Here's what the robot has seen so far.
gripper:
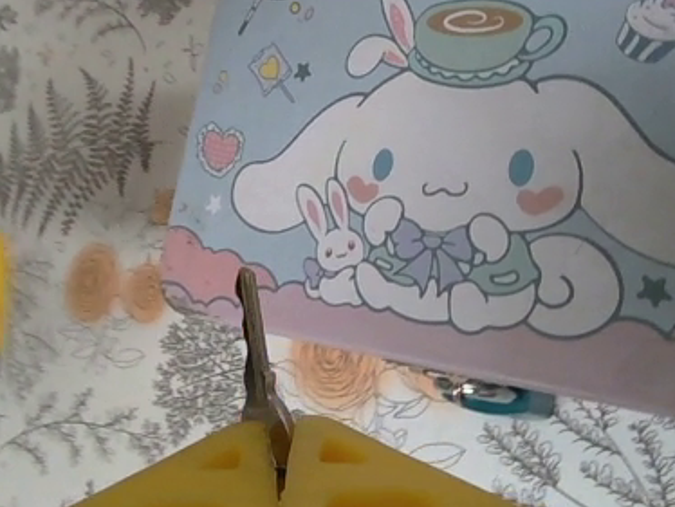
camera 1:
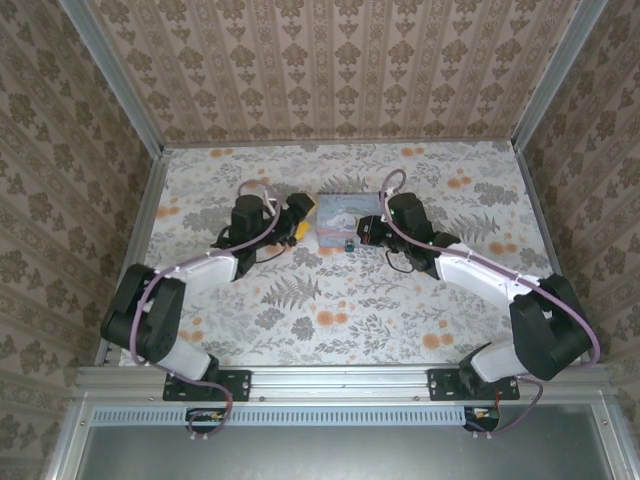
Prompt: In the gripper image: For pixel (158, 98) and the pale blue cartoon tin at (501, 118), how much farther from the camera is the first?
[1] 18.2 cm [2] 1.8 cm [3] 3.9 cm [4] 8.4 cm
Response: 1

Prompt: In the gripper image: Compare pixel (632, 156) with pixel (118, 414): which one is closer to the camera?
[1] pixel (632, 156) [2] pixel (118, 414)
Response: 1

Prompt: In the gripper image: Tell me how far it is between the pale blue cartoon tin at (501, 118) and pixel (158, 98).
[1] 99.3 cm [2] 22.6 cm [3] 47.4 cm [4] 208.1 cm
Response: 2

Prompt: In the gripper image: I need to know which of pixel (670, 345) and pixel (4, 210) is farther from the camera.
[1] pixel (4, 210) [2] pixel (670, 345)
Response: 1

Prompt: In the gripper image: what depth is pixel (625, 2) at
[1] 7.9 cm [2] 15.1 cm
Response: 2

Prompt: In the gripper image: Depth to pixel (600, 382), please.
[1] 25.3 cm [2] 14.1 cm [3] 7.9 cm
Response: 2

